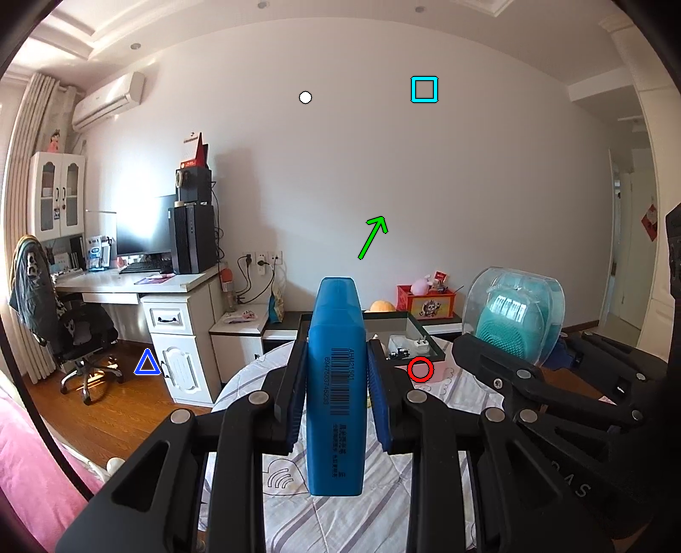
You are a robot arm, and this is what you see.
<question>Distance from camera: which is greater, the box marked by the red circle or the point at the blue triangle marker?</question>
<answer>point at the blue triangle marker</answer>
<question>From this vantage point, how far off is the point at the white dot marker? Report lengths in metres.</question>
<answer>1.38</answer>
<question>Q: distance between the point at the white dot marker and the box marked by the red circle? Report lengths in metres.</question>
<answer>1.67</answer>
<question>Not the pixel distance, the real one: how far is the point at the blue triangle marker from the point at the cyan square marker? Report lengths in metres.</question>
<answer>2.85</answer>
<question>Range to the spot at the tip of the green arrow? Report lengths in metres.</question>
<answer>1.57</answer>
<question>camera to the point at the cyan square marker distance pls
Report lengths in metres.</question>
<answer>1.39</answer>
